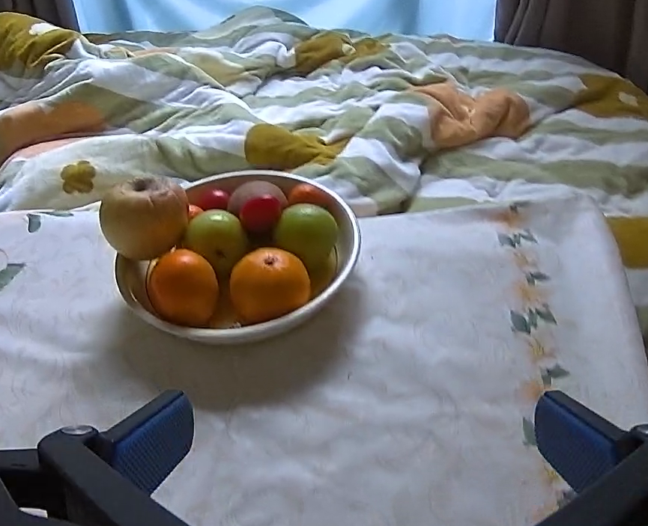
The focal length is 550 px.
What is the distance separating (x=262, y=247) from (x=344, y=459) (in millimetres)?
181

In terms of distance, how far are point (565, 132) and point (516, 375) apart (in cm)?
71.2

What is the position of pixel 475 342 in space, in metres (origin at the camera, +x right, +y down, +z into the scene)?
(0.109, 0.057, 0.390)

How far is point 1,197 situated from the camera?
0.858 meters

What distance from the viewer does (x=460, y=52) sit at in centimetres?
122.3

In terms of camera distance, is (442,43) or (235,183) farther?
(442,43)

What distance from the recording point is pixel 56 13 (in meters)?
1.420

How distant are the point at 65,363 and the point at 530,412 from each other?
1.115 ft

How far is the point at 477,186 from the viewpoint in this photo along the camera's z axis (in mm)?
852

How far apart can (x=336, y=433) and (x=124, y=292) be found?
0.615ft

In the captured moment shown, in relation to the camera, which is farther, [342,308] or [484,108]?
[484,108]

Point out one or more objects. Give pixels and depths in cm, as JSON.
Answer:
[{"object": "large yellow-brown apple", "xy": [144, 219], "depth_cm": 39.5}, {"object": "flowered white cloth", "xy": [427, 343], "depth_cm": 39.3}, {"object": "cream bowl", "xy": [344, 254], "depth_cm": 43.2}]

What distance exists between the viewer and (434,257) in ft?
1.508

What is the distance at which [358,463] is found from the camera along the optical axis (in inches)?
12.85

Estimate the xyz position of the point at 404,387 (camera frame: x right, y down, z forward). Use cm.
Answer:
(5.3, 8.4, 36.6)

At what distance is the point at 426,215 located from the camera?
1.703 ft

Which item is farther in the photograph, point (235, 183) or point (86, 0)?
point (86, 0)

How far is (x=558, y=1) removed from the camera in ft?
4.062
